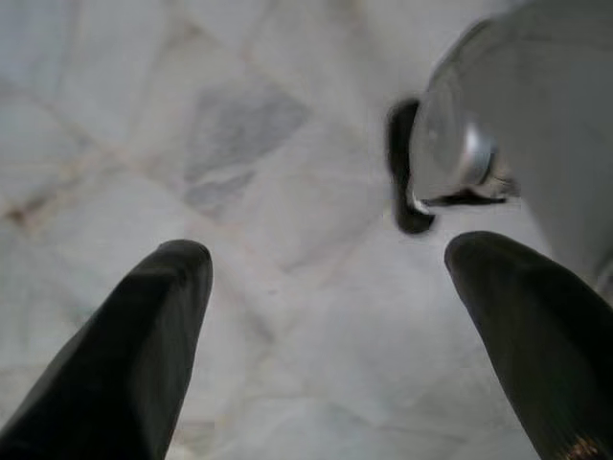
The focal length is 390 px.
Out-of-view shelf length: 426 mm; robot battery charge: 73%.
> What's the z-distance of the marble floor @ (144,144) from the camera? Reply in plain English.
646 millimetres or so.
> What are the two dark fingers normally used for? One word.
Gripping
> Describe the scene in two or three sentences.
Two dark gripper fingers reach in from the lower left and lower right over a pale, marble-patterned surface with grey and brownish veining. At the upper right is part of a rounded, shiny grey object with a black piece beside it. The image is somewhat blurry.
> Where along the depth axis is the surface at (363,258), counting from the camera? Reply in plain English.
Somewhere near 631 millimetres.
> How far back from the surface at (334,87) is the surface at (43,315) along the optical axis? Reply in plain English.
Around 262 millimetres, I think.
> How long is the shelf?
The shelf is 426 mm long.
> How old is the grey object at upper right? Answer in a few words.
Can't tell from the photo.
